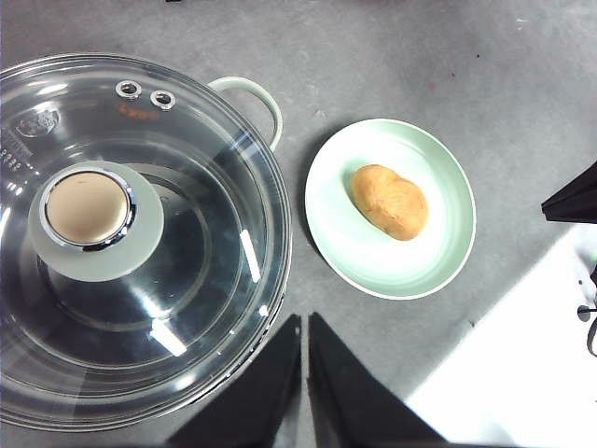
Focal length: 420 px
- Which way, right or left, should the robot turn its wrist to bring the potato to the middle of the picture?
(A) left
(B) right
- (B)
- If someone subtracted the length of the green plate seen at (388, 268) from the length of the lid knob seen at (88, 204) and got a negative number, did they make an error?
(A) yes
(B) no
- (B)
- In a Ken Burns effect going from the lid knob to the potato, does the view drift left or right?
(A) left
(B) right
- (B)
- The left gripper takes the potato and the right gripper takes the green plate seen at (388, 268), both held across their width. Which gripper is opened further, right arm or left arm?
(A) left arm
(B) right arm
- (B)
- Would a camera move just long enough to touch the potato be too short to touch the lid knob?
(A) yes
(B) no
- (B)
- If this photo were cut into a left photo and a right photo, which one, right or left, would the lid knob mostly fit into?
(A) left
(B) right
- (A)
